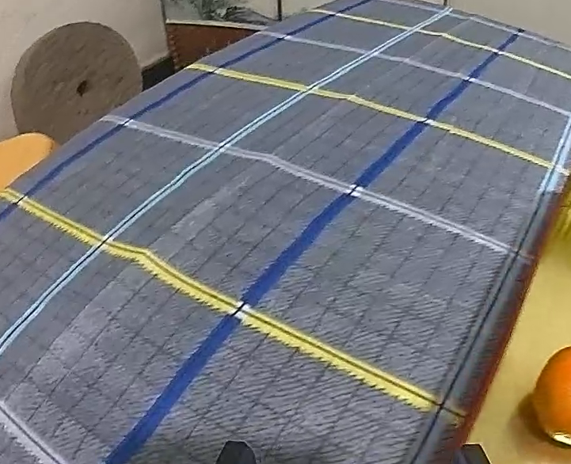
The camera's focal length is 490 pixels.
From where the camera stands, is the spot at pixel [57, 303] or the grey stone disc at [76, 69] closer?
The spot at pixel [57, 303]

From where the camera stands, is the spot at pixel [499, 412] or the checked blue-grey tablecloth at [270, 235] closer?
The spot at pixel [499, 412]

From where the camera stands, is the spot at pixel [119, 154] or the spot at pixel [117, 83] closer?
The spot at pixel [119, 154]

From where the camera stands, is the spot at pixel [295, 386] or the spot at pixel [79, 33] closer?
The spot at pixel [295, 386]

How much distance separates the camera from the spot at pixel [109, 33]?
56.6 inches

